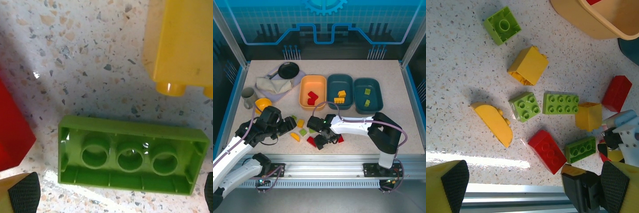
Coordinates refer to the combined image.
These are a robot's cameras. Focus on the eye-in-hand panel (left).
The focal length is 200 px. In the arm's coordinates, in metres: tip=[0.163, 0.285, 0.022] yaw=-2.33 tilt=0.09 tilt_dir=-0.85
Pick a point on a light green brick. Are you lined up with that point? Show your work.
Light green brick: at (131, 160)
Where the gripper would land: (122, 181)
Offset right in the picture: about 0.004 m
Offset up in the picture: about 0.008 m
Picture right, in the arm's axes = (cos(yaw), sin(yaw)) = (cos(-2.33), sin(-2.33)) = (-0.688, -0.725)
Picture up, in the arm's axes = (-sin(yaw), cos(yaw)) = (0.725, -0.688)
Move = offset right * picture right + offset up * picture up = 0.004 * (-0.688, -0.725) + 0.008 * (0.725, -0.688) = (0.003, -0.008) m
Goal = tip + move = (0.163, 0.285) + (0.003, -0.008) = (0.166, 0.277) m
Distance to move = sqrt(0.003^2 + (-0.008)^2) = 0.009 m
Lined up (within 0.02 m)? 0.009 < 0.02, so yes
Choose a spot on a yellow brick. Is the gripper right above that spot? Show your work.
Yellow brick: at (211, 34)
Where the gripper would land: (122, 181)
Offset right in the picture: about 0.023 m
Offset up in the picture: about 0.064 m
Picture right, in the arm's axes = (cos(yaw), sin(yaw)) = (cos(-2.33), sin(-2.33)) = (-0.688, -0.725)
Picture up, in the arm's axes = (-sin(yaw), cos(yaw)) = (0.725, -0.688)
Move = offset right * picture right + offset up * picture up = 0.023 * (-0.688, -0.725) + 0.064 * (0.725, -0.688) = (0.031, -0.061) m
Goal = tip + move = (0.163, 0.285) + (0.031, -0.061) = (0.194, 0.224) m
Distance to move = sqrt(0.031^2 + (-0.061)^2) = 0.068 m
Lined up (within 0.02 m)? 0.068 >= 0.02, so no
